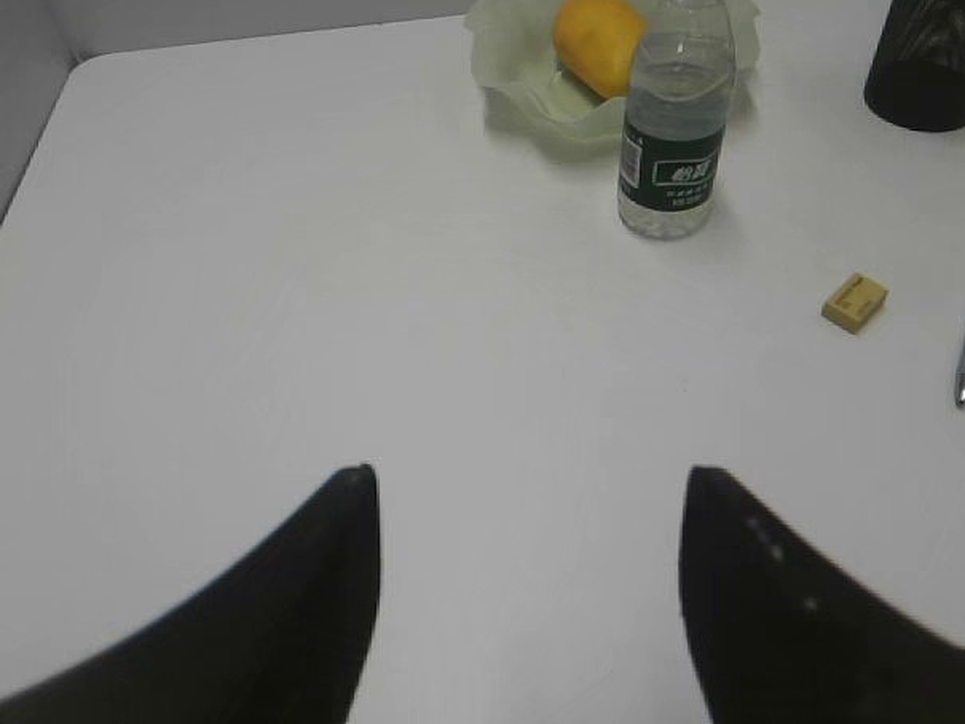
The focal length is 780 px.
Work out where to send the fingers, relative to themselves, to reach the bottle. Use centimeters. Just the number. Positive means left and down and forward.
(-8.5, -4.7, +33.4)
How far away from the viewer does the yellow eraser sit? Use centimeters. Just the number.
44.3
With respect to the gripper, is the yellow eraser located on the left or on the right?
right
